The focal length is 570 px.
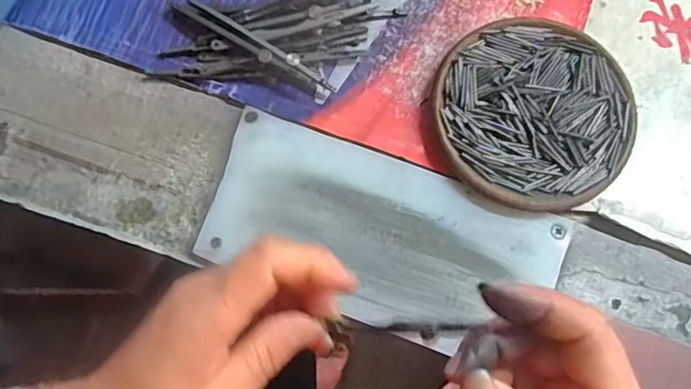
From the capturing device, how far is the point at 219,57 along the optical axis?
0.346 meters

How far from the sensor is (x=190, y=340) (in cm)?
22.6

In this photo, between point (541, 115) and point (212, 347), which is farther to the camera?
point (541, 115)

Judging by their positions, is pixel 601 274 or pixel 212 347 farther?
pixel 601 274

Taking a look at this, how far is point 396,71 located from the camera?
0.352 meters

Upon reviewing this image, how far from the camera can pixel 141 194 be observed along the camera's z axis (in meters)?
0.340

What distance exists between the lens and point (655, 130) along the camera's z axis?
342 millimetres

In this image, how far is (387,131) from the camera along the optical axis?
341 millimetres

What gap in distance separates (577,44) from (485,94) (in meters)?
0.064

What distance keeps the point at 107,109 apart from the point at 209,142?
67 mm

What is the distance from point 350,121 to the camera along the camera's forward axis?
1.129 ft

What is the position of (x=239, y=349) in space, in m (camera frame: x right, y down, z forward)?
(-0.046, 0.067, 0.251)

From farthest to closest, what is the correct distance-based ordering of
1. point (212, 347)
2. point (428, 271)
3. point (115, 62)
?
point (115, 62)
point (428, 271)
point (212, 347)

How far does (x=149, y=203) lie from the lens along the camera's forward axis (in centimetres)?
33.8

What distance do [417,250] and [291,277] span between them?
10.8 centimetres

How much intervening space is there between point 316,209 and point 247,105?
0.076m

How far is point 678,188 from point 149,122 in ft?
1.035

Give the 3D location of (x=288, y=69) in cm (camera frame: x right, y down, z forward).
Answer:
(-3.3, -7.3, 33.3)

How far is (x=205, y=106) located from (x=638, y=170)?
260 millimetres

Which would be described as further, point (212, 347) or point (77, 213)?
point (77, 213)

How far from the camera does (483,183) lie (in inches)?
12.66

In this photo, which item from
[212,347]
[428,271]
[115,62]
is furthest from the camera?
[115,62]

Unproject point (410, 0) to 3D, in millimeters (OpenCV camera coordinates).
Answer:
(41, -122, 360)
